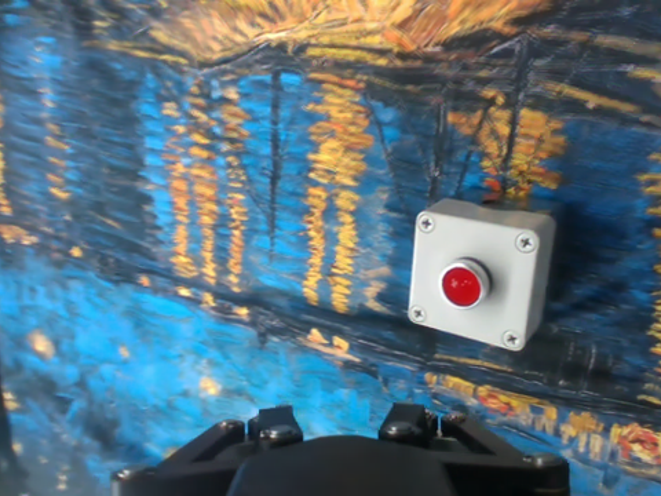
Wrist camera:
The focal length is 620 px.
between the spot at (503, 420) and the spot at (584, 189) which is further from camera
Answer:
Probably the spot at (503, 420).
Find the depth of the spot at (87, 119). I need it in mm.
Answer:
Roughly 634 mm.
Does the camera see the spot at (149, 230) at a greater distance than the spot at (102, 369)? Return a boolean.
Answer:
False
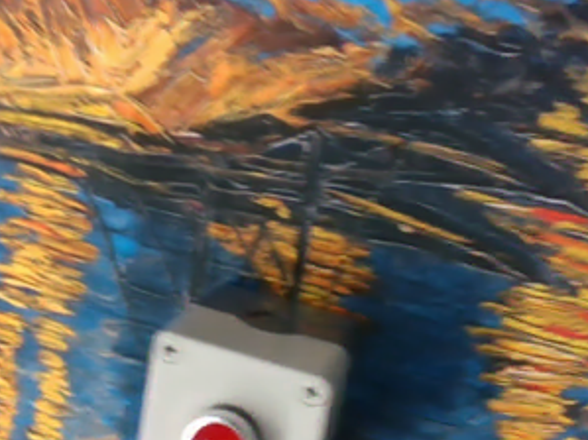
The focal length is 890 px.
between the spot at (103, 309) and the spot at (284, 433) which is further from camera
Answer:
Probably the spot at (103, 309).
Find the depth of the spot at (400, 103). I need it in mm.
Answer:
Roughly 399 mm.
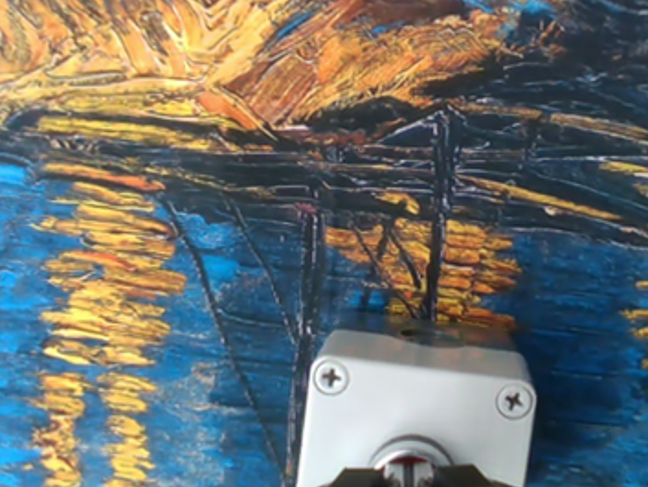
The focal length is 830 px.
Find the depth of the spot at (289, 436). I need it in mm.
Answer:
Roughly 362 mm.
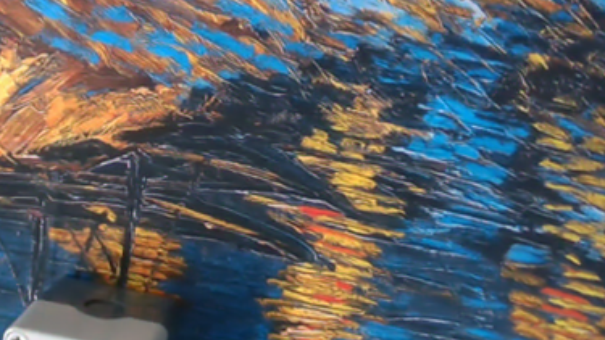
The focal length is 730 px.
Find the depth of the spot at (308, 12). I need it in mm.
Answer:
Roughly 404 mm.
